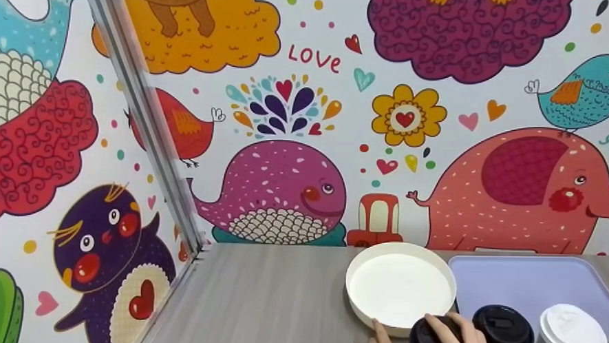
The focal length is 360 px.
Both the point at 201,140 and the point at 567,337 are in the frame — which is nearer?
the point at 567,337

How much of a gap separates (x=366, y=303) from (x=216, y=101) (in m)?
0.50

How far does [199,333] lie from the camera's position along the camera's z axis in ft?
2.32

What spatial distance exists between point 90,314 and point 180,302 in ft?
0.58

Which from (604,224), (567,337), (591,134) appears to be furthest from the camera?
(604,224)

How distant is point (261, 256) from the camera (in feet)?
2.89

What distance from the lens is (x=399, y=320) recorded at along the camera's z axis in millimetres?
622

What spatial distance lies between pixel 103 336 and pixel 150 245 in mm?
197

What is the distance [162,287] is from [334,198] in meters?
0.46

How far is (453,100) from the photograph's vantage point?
0.65m

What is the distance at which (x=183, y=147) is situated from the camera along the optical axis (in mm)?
833

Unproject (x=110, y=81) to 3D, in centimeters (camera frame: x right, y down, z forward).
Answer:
(-35.8, -16.6, 71.6)

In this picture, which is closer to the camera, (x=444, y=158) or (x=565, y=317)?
(x=565, y=317)

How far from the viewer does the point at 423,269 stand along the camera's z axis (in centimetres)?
71.8

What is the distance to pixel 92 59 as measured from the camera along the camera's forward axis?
0.67 metres

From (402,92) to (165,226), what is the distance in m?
0.62

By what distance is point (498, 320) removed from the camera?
515mm

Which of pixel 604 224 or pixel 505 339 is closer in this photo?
pixel 505 339

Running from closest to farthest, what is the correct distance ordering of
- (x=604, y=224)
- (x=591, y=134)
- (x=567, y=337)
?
1. (x=567, y=337)
2. (x=591, y=134)
3. (x=604, y=224)

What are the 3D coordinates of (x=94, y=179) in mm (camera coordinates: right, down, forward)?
(-372, 15, 679)

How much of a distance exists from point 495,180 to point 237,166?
0.56 m

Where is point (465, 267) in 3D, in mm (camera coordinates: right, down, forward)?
(355, 210, 750)

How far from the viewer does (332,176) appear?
0.80 meters
